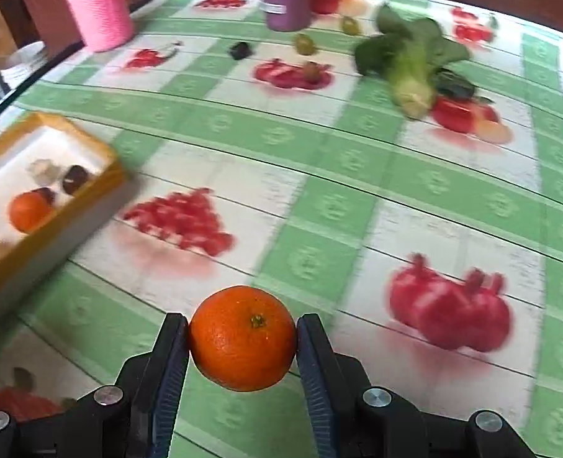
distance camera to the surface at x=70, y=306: 9.1 inches
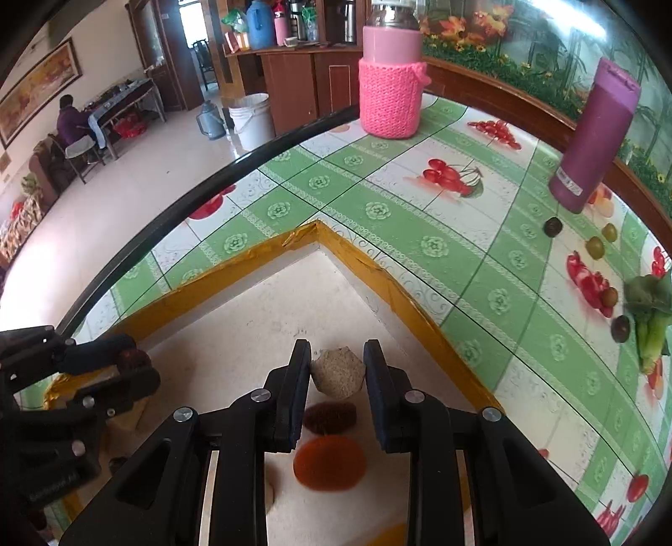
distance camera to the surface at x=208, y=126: 67.5 inches
